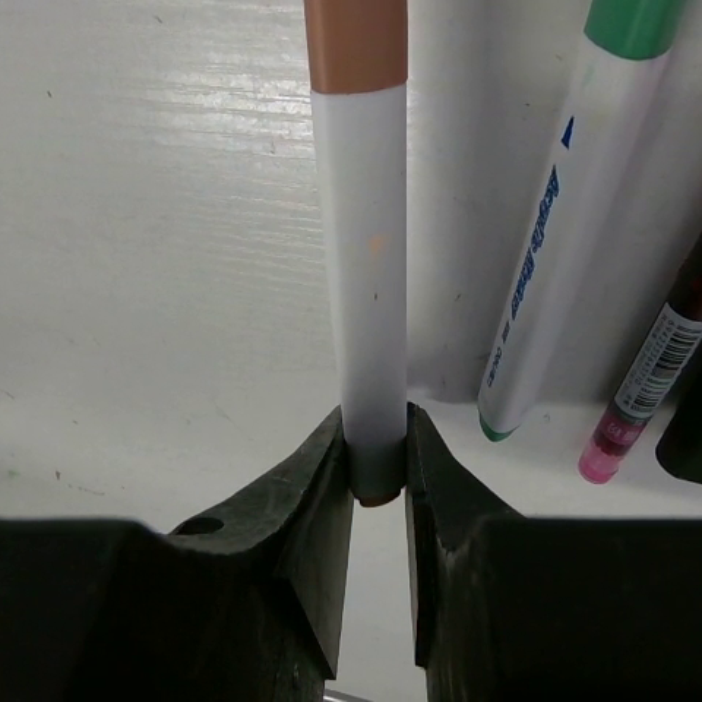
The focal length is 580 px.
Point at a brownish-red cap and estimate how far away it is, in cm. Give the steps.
Pixel: (357, 37)
Opposite edges: (309, 46), (407, 46)
Span in pixels = 407 − 309 = 98 px
Physical span ≈ 1.3 cm
Distance from the camera = focal length × physical span ÷ span in pixels = 580 × 1.3 ÷ 98 = 7.7 cm
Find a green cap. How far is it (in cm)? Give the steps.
Pixel: (633, 29)
Opposite edges: (585, 29), (676, 29)
Span in pixels = 676 − 585 = 91 px
Physical span ≈ 1.2 cm
Distance from the camera = focal length × physical span ÷ span in pixels = 580 × 1.2 ÷ 91 = 7.6 cm
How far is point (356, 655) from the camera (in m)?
0.328
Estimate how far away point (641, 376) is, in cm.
12.3
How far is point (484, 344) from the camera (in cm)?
13.8
